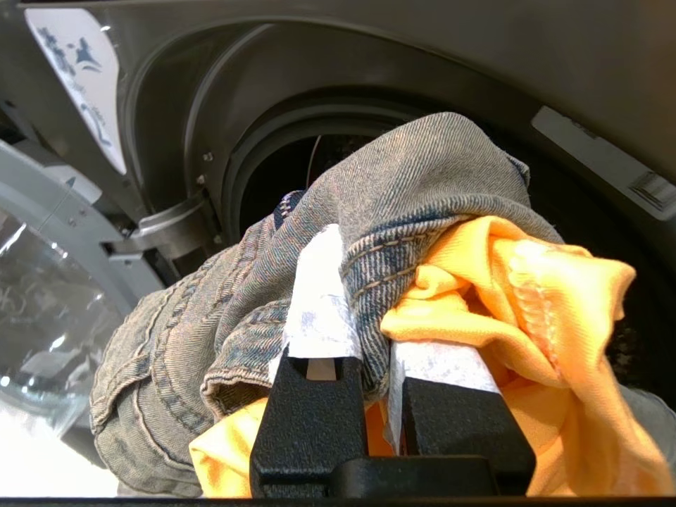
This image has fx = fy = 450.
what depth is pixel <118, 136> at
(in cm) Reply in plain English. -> Close to 38.0 cm.
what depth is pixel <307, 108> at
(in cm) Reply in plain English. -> Close to 30.3 cm.
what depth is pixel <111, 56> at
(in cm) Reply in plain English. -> Close to 29.6 cm.
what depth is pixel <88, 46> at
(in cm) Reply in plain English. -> Close to 30.8 cm.
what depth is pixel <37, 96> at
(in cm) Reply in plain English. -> Close to 50.2 cm.
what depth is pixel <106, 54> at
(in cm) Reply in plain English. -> Close to 29.9 cm.
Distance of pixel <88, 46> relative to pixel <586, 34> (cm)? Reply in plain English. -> approx 31.2 cm
